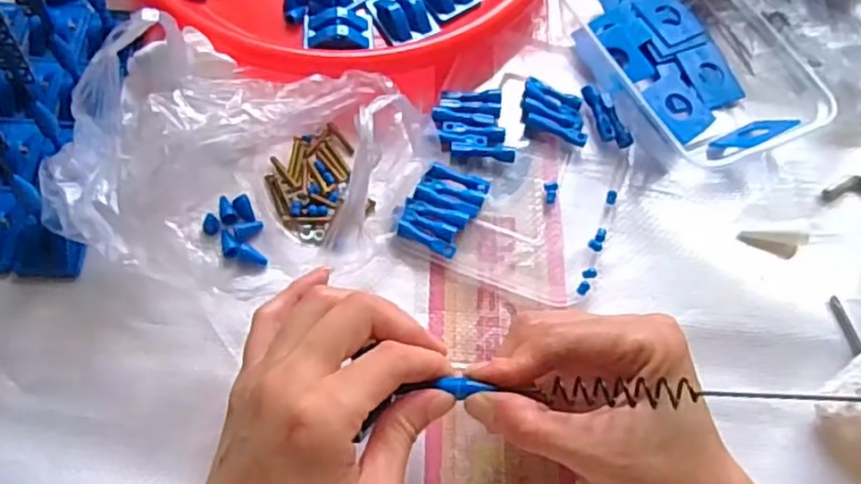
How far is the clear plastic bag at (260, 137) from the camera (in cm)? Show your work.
Opposite edges: (75, 91), (410, 191)
Real size ≈ 18.4 cm
Size in pixels = √((410 − 75)² + (191 − 91)²) = 350 px
Focal length ≈ 700 px
Depth = focal length × real size ÷ size in pixels = 700 × 18.4 ÷ 350 = 36.8 cm
